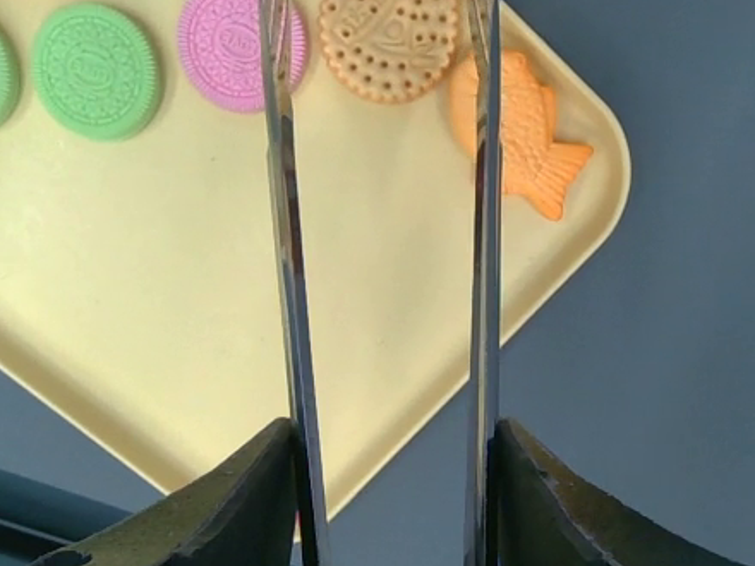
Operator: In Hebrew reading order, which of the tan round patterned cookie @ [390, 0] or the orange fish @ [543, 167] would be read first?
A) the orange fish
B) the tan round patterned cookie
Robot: A) the orange fish
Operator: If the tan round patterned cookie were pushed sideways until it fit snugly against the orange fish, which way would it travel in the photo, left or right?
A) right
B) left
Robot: A) right
